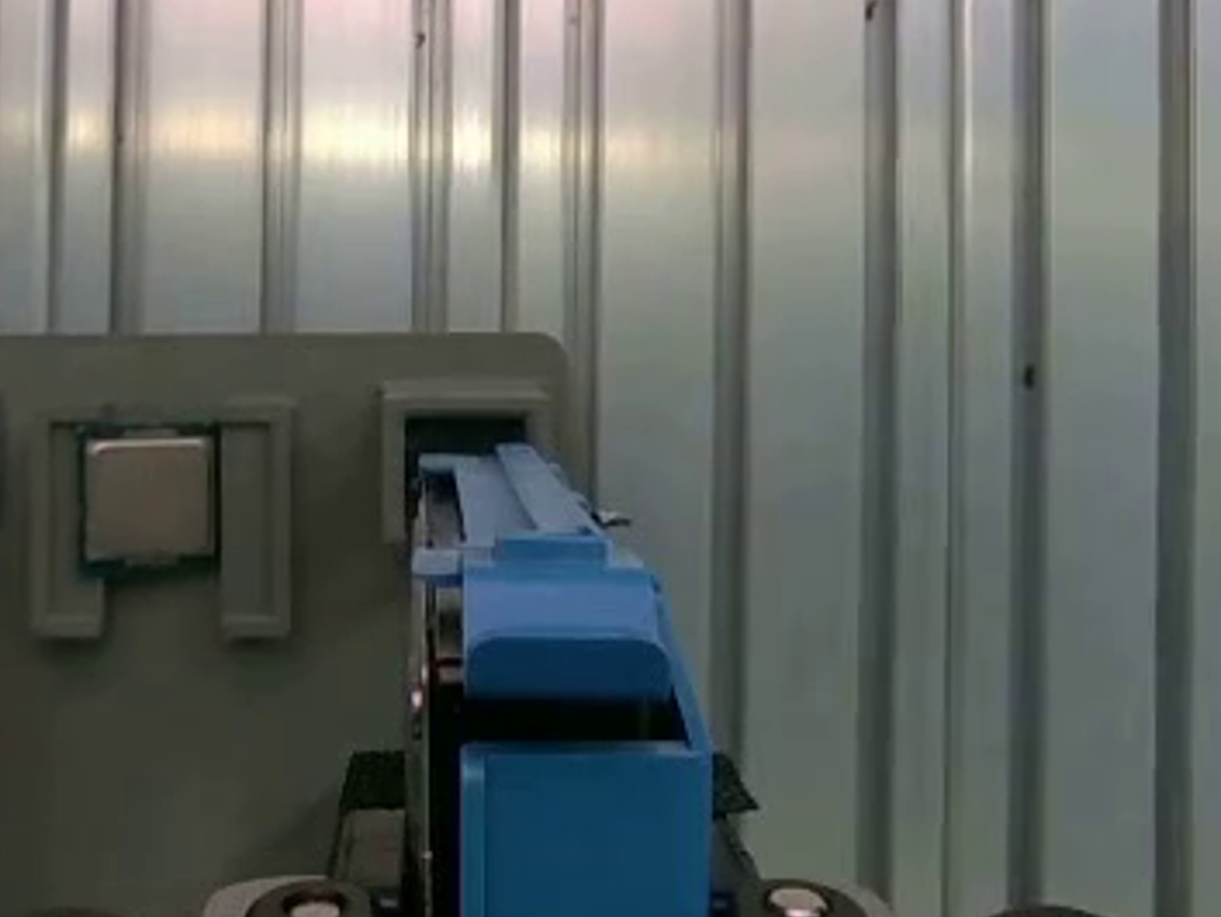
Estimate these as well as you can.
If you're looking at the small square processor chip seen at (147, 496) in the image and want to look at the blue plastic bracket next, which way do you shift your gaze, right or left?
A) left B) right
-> B
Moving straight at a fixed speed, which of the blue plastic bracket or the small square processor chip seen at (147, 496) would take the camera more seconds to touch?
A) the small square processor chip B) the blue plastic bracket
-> A
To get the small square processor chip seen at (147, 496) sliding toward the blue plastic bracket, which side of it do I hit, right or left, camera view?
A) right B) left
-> B
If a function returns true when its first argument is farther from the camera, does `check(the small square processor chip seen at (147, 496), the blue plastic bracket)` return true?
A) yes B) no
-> A
